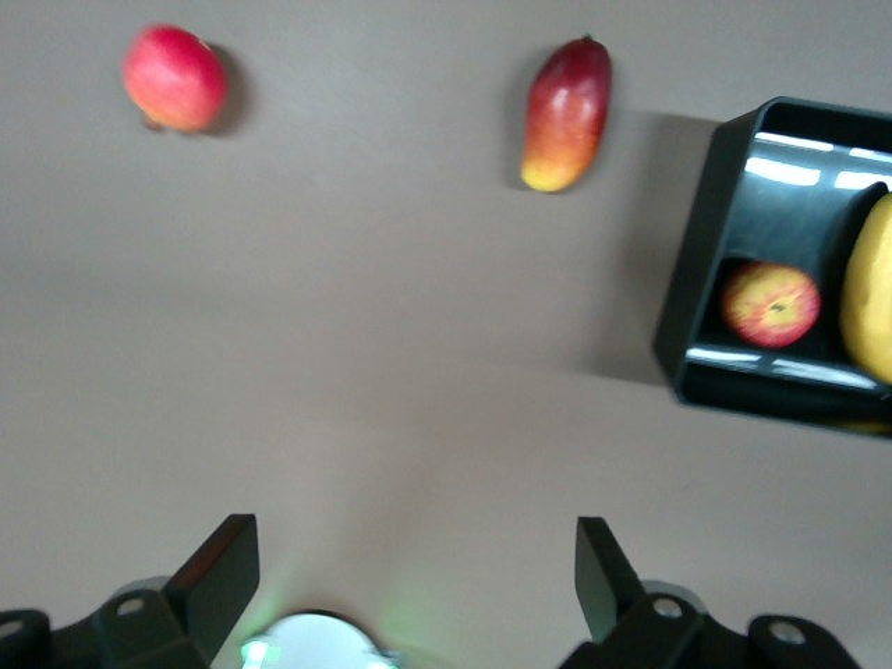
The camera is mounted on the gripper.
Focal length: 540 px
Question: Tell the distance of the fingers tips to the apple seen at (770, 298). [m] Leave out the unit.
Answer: 0.412

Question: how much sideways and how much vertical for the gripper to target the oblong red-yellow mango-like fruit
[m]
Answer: right: 0.103 and up: 0.225

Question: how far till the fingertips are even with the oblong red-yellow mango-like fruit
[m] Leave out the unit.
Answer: 0.281

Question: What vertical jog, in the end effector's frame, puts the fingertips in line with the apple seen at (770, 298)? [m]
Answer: up: 0.072

